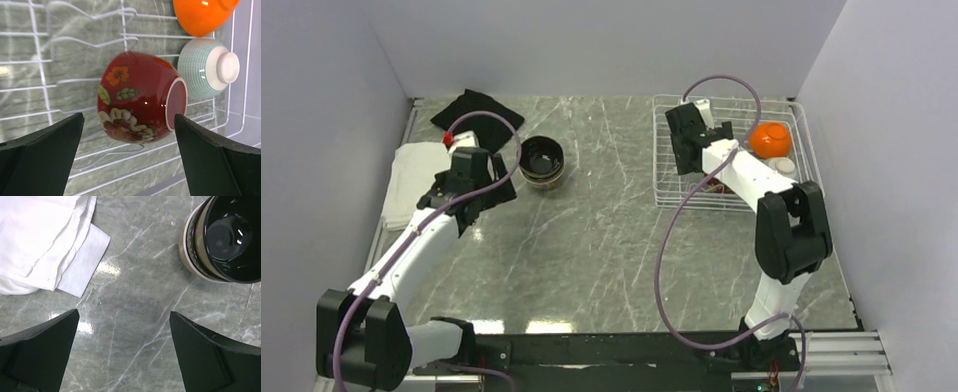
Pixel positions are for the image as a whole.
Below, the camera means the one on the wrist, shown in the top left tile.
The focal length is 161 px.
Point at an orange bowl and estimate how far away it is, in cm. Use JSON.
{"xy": [200, 16], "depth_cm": 24.3}
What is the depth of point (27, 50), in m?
0.195
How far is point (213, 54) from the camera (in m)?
0.249
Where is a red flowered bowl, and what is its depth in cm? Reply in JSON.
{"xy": [138, 98], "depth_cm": 15.0}
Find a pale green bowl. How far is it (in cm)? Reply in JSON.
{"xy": [200, 69], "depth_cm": 25.1}
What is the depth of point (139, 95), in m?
0.150
